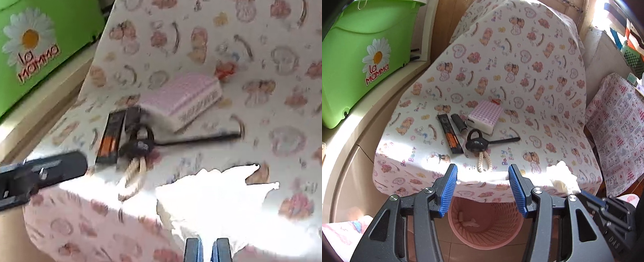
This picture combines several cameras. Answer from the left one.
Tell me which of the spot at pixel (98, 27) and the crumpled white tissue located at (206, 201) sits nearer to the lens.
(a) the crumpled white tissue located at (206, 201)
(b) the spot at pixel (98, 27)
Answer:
(a)
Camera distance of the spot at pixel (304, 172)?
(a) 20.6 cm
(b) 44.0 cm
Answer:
(a)
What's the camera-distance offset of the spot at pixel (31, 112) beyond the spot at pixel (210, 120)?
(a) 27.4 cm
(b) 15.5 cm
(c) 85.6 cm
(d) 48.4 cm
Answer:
(b)
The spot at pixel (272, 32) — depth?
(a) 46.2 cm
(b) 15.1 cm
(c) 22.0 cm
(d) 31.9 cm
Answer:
(d)
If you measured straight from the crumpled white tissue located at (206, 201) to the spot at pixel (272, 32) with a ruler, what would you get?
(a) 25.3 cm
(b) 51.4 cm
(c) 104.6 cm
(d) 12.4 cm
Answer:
(a)
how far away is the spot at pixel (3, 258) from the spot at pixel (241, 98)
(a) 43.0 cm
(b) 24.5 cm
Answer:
(a)
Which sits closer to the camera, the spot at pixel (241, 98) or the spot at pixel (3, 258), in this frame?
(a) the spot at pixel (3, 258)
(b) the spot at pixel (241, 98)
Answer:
(b)
